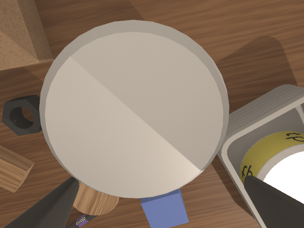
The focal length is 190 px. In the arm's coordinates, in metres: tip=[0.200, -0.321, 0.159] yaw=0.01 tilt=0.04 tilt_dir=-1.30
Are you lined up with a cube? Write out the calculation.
Cube: at (164, 210)
Spot straight below the gripper: (153, 122)
Gap right in the picture: about 0.010 m
Gap up in the picture: about -0.074 m
Picture right, in the arm's axes = (cos(yaw), sin(yaw)) = (cos(0.01), sin(0.01)) = (1.000, 0.010)
Picture up, in the arm's axes = (-sin(yaw), cos(yaw)) = (-0.010, 1.000)
Move = gap right * picture right + gap up * picture up = 0.010 * (1.000, 0.010) + (-0.074) * (-0.010, 1.000) = (0.011, -0.074) m
Goal = tip + move = (0.200, -0.321) + (0.011, -0.074) = (0.211, -0.395) m
Length of the move = sqrt(0.011^2 + (-0.074)^2) = 0.075 m
Lined up (within 0.02 m)? 0.075 >= 0.02, so no
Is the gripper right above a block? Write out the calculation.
Block: at (0, 164)
Spot straight below the gripper: (153, 122)
Gap right in the picture: about -0.147 m
Gap up in the picture: about -0.038 m
Picture right, in the arm's axes = (cos(yaw), sin(yaw)) = (cos(0.01), sin(0.01)) = (1.000, 0.010)
Picture up, in the arm's axes = (-sin(yaw), cos(yaw)) = (-0.010, 1.000)
Move = gap right * picture right + gap up * picture up = -0.147 * (1.000, 0.010) + (-0.038) * (-0.010, 1.000) = (-0.147, -0.039) m
Goal = tip + move = (0.200, -0.321) + (-0.147, -0.039) = (0.053, -0.360) m
Length of the move = sqrt((-0.147)^2 + (-0.039)^2) = 0.152 m
Lined up (within 0.02 m)? 0.152 >= 0.02, so no
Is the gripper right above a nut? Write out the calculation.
Nut: at (17, 117)
Spot straight below the gripper: (153, 122)
Gap right in the picture: about -0.128 m
Gap up in the picture: about 0.007 m
Picture right, in the arm's axes = (cos(yaw), sin(yaw)) = (cos(0.01), sin(0.01)) = (1.000, 0.010)
Picture up, in the arm's axes = (-sin(yaw), cos(yaw)) = (-0.010, 1.000)
Move = gap right * picture right + gap up * picture up = -0.128 * (1.000, 0.010) + 0.007 * (-0.010, 1.000) = (-0.128, 0.006) m
Goal = tip + move = (0.200, -0.321) + (-0.128, 0.006) = (0.072, -0.315) m
Length of the move = sqrt((-0.128)^2 + 0.006^2) = 0.128 m
Lined up (within 0.02 m)? 0.128 >= 0.02, so no
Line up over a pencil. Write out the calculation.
Pencil: at (76, 224)
Spot straight below the gripper: (153, 122)
Gap right in the picture: about -0.086 m
Gap up in the picture: about -0.121 m
Picture right, in the arm's axes = (cos(yaw), sin(yaw)) = (cos(0.01), sin(0.01)) = (1.000, 0.010)
Picture up, in the arm's axes = (-sin(yaw), cos(yaw)) = (-0.010, 1.000)
Move = gap right * picture right + gap up * picture up = -0.086 * (1.000, 0.010) + (-0.121) * (-0.010, 1.000) = (-0.085, -0.122) m
Goal = tip + move = (0.200, -0.321) + (-0.085, -0.122) = (0.115, -0.443) m
Length of the move = sqrt((-0.085)^2 + (-0.122)^2) = 0.149 m
Lined up before the move (within 0.02 m)? 0.149 >= 0.02, so no
